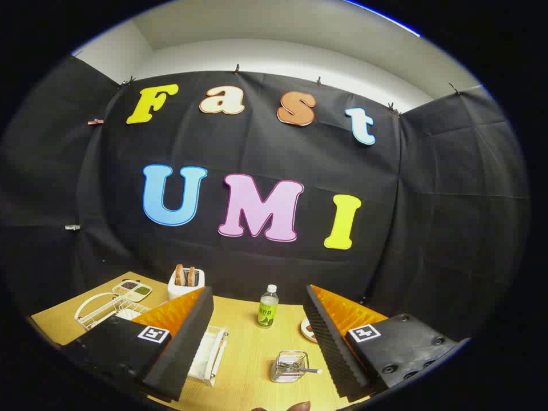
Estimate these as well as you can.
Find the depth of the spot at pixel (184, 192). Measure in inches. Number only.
30.0
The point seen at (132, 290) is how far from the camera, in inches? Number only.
20.3
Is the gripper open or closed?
The gripper is open.
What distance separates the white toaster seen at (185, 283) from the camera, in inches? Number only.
20.8
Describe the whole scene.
A light wooden table holds a white toaster with bread in it, a bottle with a green label, a white rack and a small container with a utensil. Behind it hangs a black curtain with colorful letters spelling "Fast UMI". Two dark gripper jaws with orange parts and square markers reach in from the bottom of the fisheye view.
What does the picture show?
A two-jawed gripper is held over a wooden table with a bottle, a white toaster and other items, in front of a black curtain with colorful letters.
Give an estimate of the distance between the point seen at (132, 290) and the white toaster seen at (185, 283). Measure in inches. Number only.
11.4
